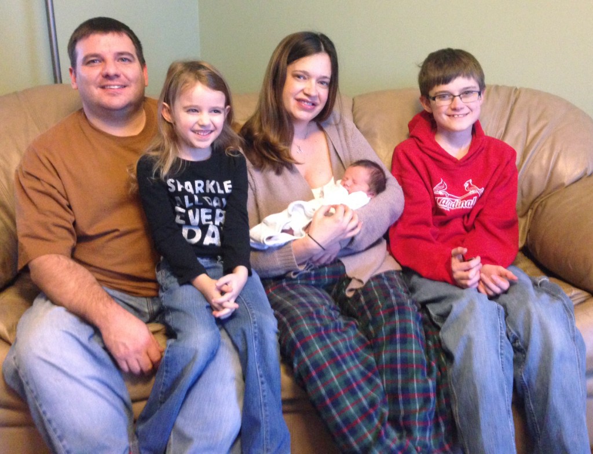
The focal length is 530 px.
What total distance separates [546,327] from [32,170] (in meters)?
1.44

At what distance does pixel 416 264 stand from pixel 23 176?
1178 millimetres

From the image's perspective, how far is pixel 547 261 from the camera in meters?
1.74

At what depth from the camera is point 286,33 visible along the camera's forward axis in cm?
266

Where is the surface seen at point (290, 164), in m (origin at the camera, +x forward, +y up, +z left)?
(1.68, 0.20, 0.02)

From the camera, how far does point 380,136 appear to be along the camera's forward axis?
2.02 meters

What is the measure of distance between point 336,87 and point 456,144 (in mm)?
457

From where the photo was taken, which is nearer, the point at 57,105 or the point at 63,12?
the point at 57,105

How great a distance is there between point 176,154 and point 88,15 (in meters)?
1.37

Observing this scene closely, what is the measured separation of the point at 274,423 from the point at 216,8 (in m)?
2.33

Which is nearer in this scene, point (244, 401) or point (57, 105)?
point (244, 401)

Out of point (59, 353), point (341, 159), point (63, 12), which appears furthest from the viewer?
point (63, 12)

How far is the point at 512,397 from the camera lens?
1.38 meters

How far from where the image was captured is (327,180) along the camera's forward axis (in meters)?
1.77

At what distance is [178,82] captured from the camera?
4.62 ft

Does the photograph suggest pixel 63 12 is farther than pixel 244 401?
Yes

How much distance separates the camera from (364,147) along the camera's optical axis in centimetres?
183

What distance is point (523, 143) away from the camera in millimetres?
1971

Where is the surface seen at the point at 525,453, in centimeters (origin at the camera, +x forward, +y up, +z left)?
(141, -60, -61)

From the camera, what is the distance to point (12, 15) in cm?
215

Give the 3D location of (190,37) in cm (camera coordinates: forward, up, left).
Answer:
(296, 106, 59)

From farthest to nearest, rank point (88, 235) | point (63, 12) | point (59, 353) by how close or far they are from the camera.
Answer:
point (63, 12) → point (88, 235) → point (59, 353)

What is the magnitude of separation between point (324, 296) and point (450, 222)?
53 cm
